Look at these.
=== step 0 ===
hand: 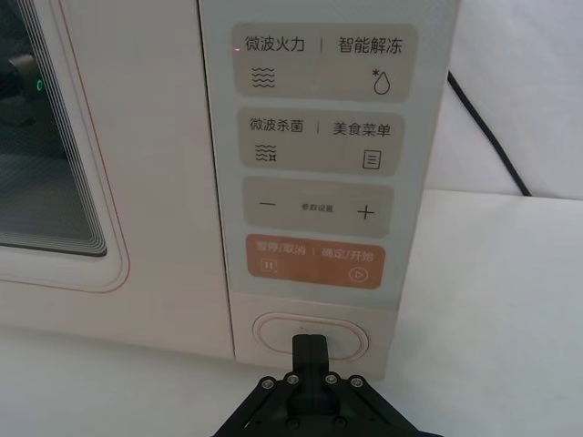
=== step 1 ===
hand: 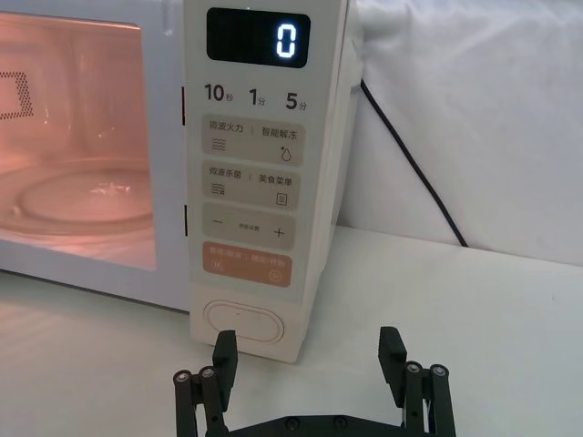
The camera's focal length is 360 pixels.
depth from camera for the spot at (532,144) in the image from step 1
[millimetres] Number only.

412

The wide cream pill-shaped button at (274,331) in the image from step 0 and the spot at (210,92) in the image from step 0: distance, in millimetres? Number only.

114

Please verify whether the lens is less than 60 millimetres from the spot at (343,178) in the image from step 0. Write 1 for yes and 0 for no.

0

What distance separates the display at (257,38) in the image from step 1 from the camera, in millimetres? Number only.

174

